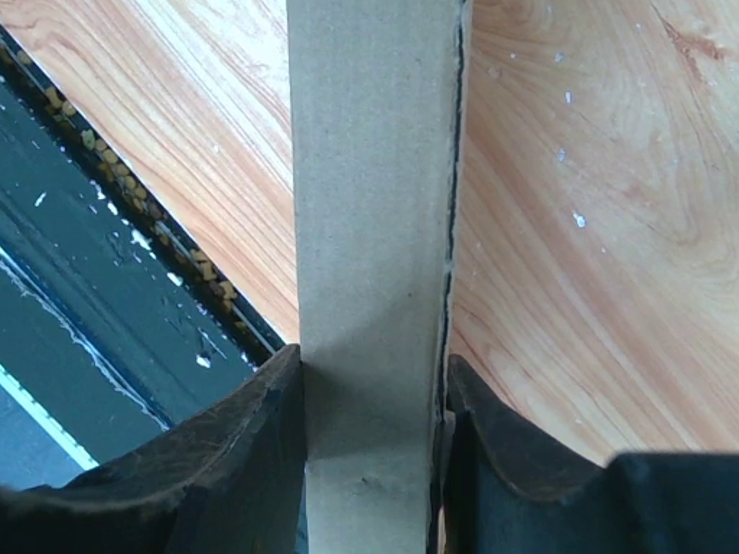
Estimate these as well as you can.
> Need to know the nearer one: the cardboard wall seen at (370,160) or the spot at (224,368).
the cardboard wall seen at (370,160)
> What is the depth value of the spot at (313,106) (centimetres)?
around 10.9 centimetres
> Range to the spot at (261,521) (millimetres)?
around 92 millimetres
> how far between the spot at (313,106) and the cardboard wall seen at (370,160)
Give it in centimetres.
around 1.4 centimetres
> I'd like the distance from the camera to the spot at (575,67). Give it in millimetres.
around 219 millimetres
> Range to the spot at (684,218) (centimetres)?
around 22.8 centimetres
